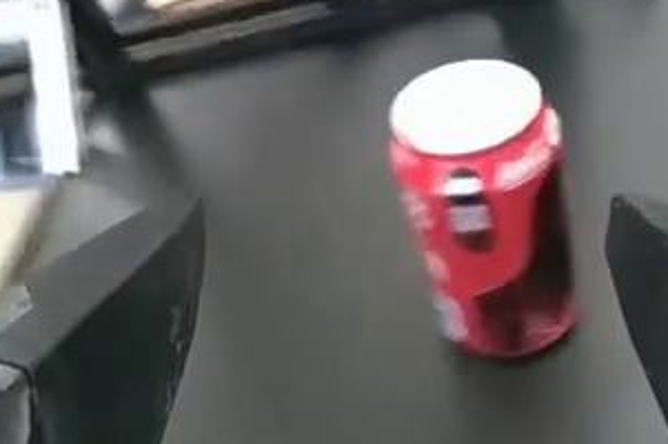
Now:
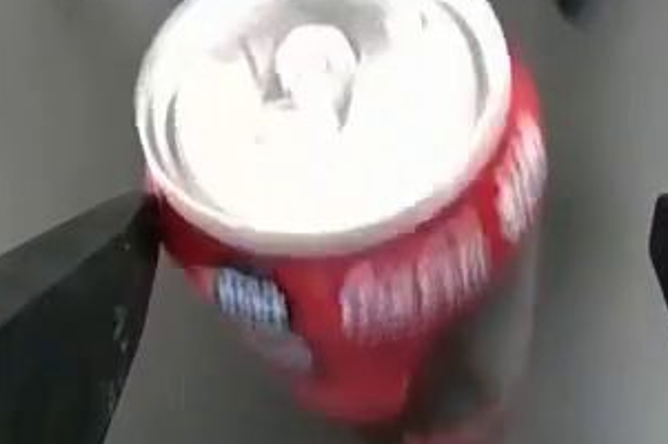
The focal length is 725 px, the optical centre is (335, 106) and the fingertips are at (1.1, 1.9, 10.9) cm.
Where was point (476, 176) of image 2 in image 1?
[529, 125]
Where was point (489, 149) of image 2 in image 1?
[534, 117]
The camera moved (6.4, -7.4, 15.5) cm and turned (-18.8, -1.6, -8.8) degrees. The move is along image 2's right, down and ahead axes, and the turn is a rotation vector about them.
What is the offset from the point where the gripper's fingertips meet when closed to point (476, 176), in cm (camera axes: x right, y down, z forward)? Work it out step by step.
In image 1: (529, 125)
Lens distortion: small
Corrected for the turn = (529, 125) rotated by (18.8, 1.6, 8.8) degrees = (573, -86)
Shift in y = -86 - 176 = -262 px
Pixels from centre = -86 - 106 = -192 px
Depth = (focal length × move down - pixels from centre × move ahead) / shift = (725 × (-7.4) - (-192) × 15.5) / (-262) = (-5365 - (-2976)) / (-262) = -2389 / (-262) = 9.1 cm
Right of the camera = (x - centre x) × depth / focal length = (476 - 335) × 9.1 / 725 = 1.8 cm
Down from the camera = (y - centre y) × depth / focal length = (176 - 106) × 9.1 / 725 = 0.9 cm
From the fingertips = (right, down, depth) - fingertips = (1.8, 0.9, 9.1) - (1.1, 1.9, 10.9) = (0.7, -1.0, -1.8) cm
Would closing now pinch that exact spot? maybe
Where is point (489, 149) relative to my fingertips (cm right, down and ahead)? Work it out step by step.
In image 1: (534, 117)
Lens distortion: small
Corrected for the turn = (534, 117) rotated by (18.8, 1.6, 8.8) degrees = (580, -94)
Shift in y = -94 - 149 = -243 px
Pixels from centre = -94 - 106 = -200 px
Depth = (focal length × move down - pixels from centre × move ahead) / shift = (725 × (-7.4) - (-200) × 15.5) / (-243) = (-5365 - (-3100)) / (-243) = -2265 / (-243) = 9.3 cm
Right of the camera = (x - centre x) × depth / focal length = (489 - 335) × 9.3 / 725 = 2.0 cm
Down from the camera = (y - centre y) × depth / focal length = (149 - 106) × 9.3 / 725 = 0.6 cm
From the fingertips = (right, down, depth) - fingertips = (2.0, 0.6, 9.3) - (1.1, 1.9, 10.9) = (0.9, -1.3, -1.6) cm
Would closing now pinch that exact spot? maybe
